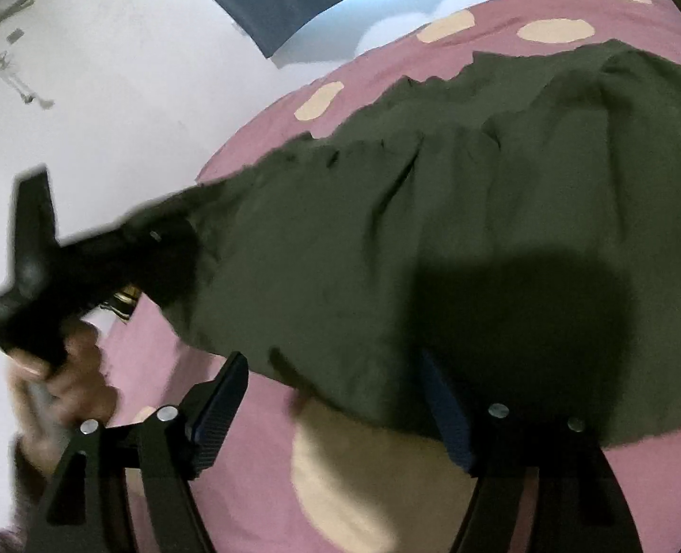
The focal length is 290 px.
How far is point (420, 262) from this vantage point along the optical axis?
12.5cm

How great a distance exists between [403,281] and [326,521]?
0.383 ft

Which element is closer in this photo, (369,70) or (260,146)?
(369,70)

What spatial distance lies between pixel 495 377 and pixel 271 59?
93.8 centimetres

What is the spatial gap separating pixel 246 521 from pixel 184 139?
49.10 inches

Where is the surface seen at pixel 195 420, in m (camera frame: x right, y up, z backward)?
(-0.042, -0.042, -0.070)

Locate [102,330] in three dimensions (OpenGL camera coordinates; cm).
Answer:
(-75.6, -16.3, -69.6)

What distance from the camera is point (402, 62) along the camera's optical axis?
0.33 meters

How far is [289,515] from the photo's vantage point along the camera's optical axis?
0.11m

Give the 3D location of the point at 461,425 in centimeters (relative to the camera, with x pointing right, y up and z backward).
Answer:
(3.5, -4.2, -7.1)

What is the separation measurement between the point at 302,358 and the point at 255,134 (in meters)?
0.64

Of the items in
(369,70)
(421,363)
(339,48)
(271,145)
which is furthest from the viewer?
(339,48)

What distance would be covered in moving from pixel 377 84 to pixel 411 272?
13.40 inches

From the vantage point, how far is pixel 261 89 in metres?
0.79

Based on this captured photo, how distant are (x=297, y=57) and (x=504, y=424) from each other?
915mm

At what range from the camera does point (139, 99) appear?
0.79m

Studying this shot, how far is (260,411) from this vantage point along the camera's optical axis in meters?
0.16

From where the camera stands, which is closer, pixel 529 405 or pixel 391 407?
pixel 529 405

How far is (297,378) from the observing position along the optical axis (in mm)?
140

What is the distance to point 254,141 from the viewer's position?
57.6 centimetres

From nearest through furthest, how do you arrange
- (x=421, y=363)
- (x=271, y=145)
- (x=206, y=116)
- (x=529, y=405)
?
(x=529, y=405), (x=421, y=363), (x=271, y=145), (x=206, y=116)

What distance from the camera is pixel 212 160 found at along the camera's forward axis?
33.83 inches

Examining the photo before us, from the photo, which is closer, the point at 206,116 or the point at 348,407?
the point at 348,407
